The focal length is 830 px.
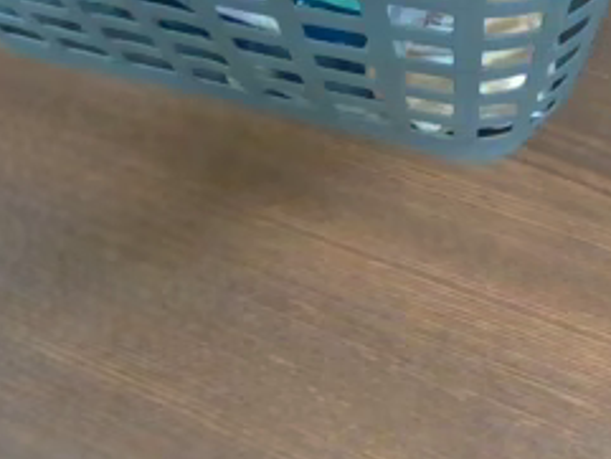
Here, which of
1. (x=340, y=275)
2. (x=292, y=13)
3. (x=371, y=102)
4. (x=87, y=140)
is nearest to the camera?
(x=292, y=13)

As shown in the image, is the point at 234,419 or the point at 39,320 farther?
the point at 39,320

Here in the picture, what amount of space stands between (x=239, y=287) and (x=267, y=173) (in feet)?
0.207

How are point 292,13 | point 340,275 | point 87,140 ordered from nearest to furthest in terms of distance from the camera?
point 292,13
point 340,275
point 87,140

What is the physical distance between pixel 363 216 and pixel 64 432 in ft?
0.574

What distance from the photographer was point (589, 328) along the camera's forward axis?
37.3 cm

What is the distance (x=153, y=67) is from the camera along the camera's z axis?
438 millimetres

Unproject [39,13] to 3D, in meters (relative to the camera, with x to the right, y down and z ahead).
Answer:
(-0.126, -0.103, 0.409)

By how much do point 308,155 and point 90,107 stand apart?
0.419 ft

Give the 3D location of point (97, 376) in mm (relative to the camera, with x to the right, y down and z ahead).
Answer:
(-98, 71, 408)

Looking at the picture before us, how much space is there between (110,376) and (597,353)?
231 mm

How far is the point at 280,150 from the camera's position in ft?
1.440

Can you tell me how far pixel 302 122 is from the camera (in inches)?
17.38

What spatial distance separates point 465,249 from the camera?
1.310 ft

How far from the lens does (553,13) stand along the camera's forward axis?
0.272 meters

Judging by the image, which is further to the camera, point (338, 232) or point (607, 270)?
point (338, 232)

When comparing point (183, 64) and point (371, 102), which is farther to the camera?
point (183, 64)

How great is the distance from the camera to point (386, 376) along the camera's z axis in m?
0.382

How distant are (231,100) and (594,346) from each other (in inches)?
8.90

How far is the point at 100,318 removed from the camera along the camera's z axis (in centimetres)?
42.0

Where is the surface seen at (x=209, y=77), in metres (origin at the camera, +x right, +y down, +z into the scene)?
(-0.047, -0.077, 0.424)

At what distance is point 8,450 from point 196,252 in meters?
0.126

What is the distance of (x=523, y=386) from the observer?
1.211 feet
